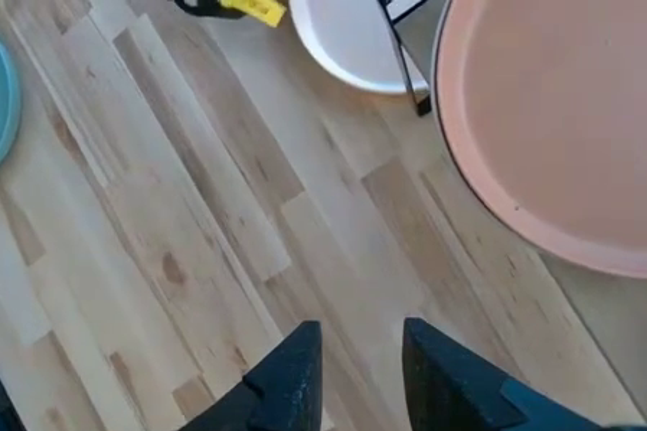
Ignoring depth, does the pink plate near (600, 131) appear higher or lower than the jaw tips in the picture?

higher

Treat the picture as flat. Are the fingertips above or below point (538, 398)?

above

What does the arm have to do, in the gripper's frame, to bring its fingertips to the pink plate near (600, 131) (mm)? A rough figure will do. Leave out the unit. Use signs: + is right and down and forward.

(125, -35, 137)

